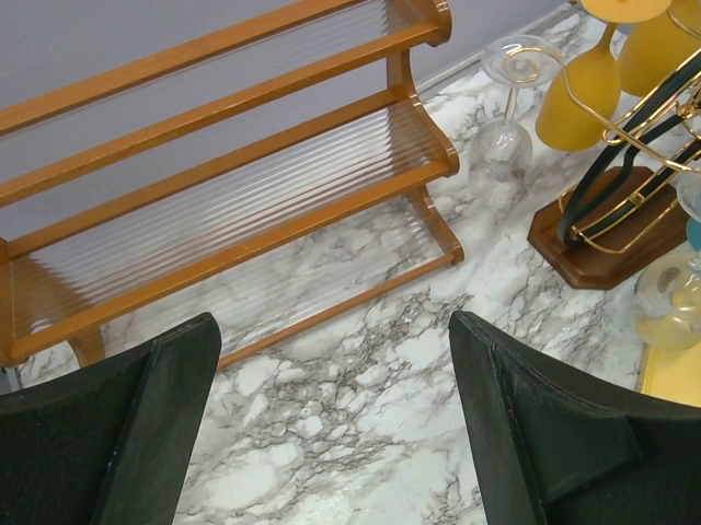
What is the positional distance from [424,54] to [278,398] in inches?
23.25

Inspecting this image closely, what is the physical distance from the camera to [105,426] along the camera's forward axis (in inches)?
3.16

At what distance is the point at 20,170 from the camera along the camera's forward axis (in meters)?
0.366

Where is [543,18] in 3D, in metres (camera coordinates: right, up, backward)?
(0.361, 0.478, -0.810)

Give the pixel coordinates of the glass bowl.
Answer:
(668, 306)

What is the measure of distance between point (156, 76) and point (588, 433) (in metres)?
0.420

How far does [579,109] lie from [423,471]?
433 millimetres

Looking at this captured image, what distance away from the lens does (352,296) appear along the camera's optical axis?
57.0 cm

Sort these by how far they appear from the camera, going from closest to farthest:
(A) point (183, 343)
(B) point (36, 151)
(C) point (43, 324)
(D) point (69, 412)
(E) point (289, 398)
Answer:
(D) point (69, 412)
(A) point (183, 343)
(B) point (36, 151)
(C) point (43, 324)
(E) point (289, 398)

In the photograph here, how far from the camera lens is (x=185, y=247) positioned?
0.454m

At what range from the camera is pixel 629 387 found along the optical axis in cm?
48.2

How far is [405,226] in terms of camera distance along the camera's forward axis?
61.5cm

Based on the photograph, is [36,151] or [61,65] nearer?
[36,151]

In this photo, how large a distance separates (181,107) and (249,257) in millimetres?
151

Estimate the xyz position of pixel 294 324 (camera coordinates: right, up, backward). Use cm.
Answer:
(-7.9, -7.3, -56.0)

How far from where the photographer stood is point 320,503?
1.508ft

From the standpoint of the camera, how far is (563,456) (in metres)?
0.072

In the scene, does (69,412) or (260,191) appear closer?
(69,412)
